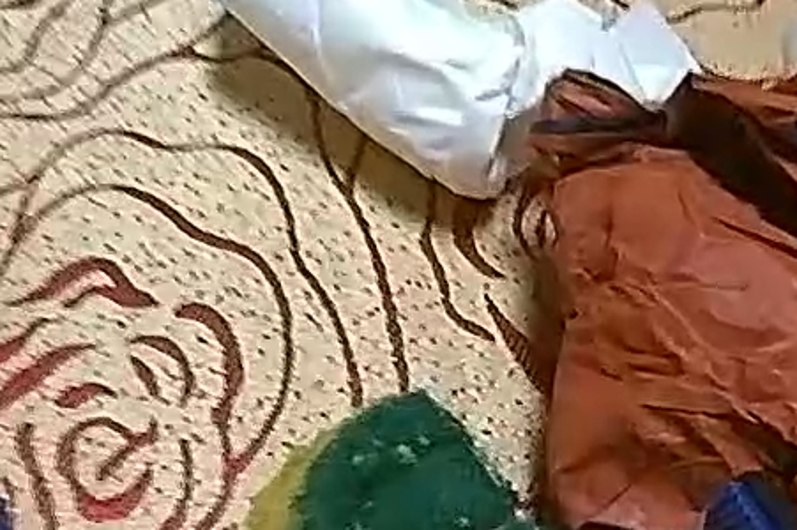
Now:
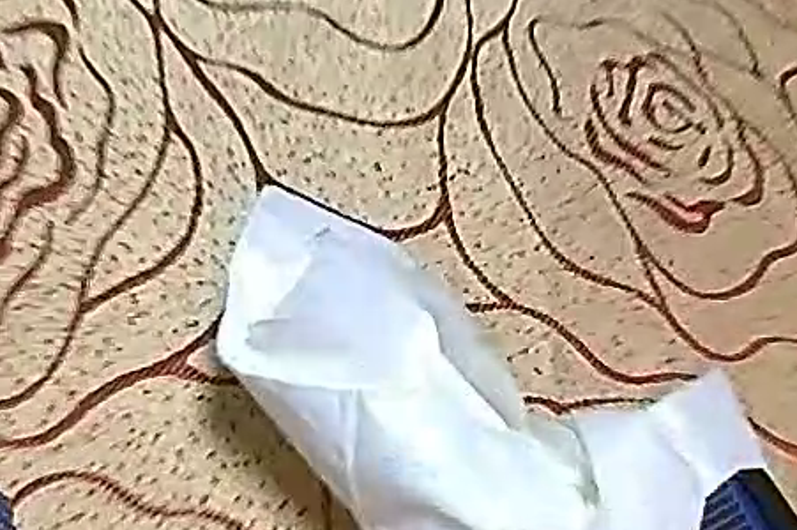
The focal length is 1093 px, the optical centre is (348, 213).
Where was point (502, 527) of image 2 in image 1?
[445, 58]
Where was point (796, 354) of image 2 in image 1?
[730, 17]
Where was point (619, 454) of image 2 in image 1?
[543, 14]
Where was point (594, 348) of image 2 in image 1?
hidden
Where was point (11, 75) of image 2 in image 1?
out of view
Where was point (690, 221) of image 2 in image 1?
out of view
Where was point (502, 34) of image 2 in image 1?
out of view
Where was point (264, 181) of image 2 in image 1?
out of view
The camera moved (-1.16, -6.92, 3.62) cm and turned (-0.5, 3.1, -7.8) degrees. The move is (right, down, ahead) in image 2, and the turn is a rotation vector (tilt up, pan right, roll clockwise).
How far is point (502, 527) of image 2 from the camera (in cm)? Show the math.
Match in image 1: (445, 58)
Lens distortion: too large to triangulate
Estimated depth ≈ 14.7 cm
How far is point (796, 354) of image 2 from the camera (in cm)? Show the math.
Match in image 1: (730, 17)
Lens distortion: too large to triangulate
Estimated depth ≈ 22.3 cm
